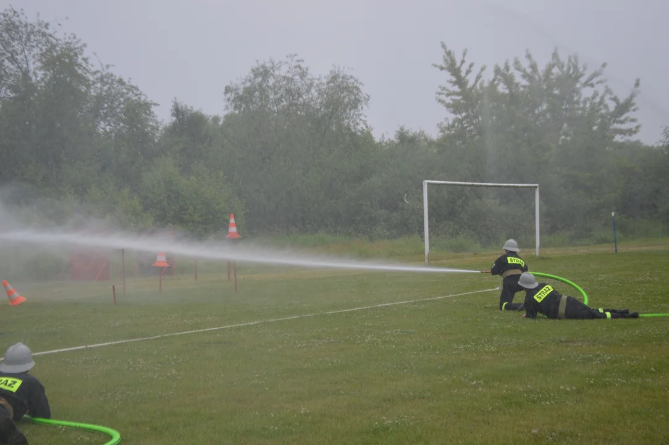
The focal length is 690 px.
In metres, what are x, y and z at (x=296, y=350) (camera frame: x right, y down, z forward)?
(-0.66, 2.21, 11.90)

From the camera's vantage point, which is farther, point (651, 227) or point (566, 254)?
point (651, 227)

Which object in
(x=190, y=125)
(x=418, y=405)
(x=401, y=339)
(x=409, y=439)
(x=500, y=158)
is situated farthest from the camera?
(x=190, y=125)

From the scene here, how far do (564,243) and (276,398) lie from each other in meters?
44.9

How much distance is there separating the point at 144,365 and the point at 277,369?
2.34 m

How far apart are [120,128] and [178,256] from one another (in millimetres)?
23276

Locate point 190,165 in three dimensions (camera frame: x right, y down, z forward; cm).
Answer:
(-1334, -530, 6406)

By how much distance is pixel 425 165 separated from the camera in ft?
187

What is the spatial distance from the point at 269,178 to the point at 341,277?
1308 inches

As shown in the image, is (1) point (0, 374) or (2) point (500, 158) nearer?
(1) point (0, 374)

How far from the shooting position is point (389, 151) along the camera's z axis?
203 feet

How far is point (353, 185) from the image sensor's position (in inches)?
2312

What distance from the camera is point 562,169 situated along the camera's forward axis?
188ft

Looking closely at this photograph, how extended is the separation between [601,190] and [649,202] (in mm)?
4096

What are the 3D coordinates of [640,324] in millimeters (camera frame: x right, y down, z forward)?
(5626, 1866, 12688)

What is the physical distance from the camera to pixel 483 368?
966cm

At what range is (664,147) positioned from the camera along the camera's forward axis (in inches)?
2020

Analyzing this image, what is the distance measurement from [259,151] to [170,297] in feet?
134

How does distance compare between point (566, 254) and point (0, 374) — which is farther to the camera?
point (566, 254)

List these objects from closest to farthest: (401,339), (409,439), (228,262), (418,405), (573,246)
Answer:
(409,439) < (418,405) < (401,339) < (228,262) < (573,246)

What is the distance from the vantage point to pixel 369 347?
1193 centimetres

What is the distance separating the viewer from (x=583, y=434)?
21.6 ft

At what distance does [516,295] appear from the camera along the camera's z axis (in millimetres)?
18781
